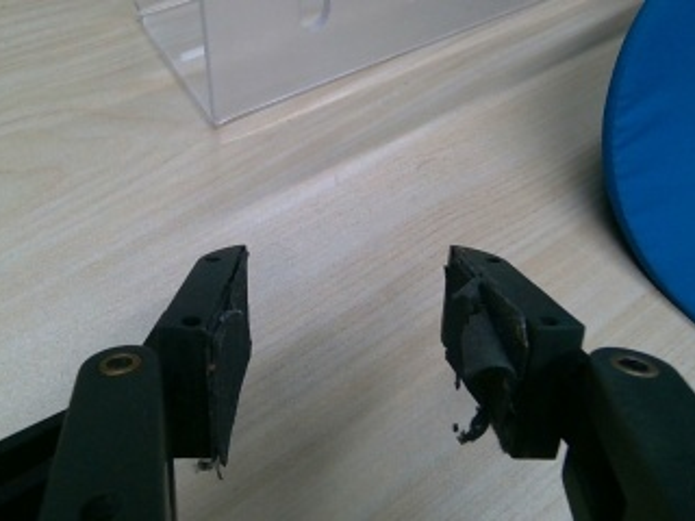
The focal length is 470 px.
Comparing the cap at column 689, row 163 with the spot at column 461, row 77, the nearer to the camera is the cap at column 689, row 163.
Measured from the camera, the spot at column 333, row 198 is 15.3 cm away.
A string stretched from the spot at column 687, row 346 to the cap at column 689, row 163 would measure 5.7 cm.
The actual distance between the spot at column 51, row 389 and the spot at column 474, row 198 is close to 13.7 cm.
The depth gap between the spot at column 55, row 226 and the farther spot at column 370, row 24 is 3.0 cm.
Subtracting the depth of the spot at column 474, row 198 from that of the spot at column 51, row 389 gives -4.9 cm.
